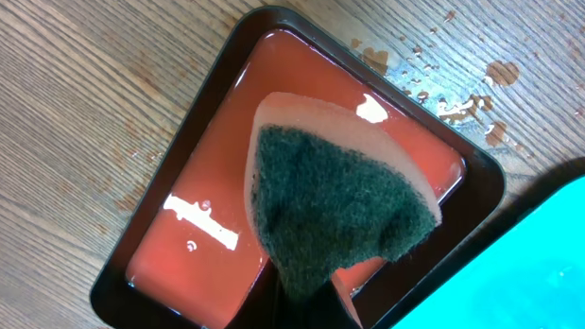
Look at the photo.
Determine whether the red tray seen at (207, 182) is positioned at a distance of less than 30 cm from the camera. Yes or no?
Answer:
yes
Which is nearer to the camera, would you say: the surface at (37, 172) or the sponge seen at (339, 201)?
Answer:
the sponge seen at (339, 201)
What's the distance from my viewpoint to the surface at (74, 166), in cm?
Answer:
about 24.7 cm
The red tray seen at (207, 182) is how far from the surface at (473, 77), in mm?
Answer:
about 201 mm
